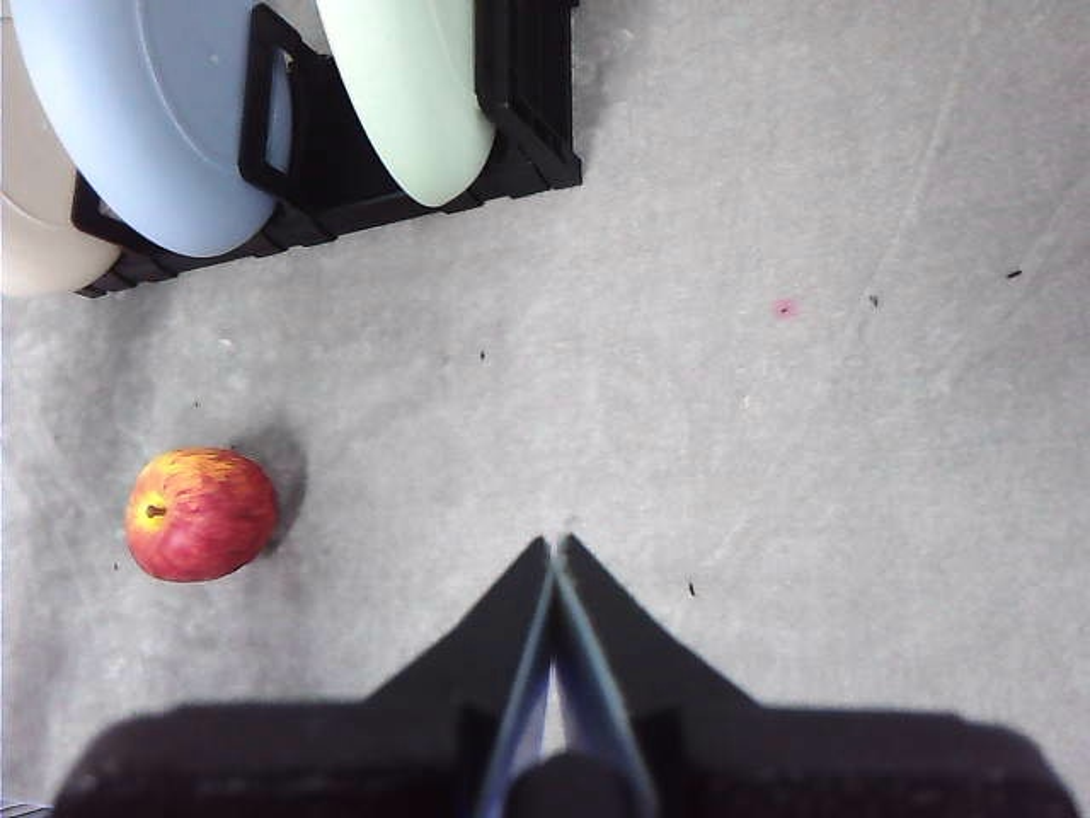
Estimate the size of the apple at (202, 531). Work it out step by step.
Real span: about 7.2 cm
Edges: (202, 449), (202, 581)
Span in the image = 581 - 449 = 132 px
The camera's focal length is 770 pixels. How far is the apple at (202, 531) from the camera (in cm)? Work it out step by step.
Distance from the camera = focal length * real span / span in the image = 770 * 7.2 / 132 = 42.0 cm
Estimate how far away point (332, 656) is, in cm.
42.4
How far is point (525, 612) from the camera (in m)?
0.100
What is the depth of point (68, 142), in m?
0.328
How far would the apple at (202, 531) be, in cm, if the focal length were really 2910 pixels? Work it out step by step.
Distance from the camera = focal length * real span / span in the image = 2910 * 7.2 / 132 = 158.7 cm
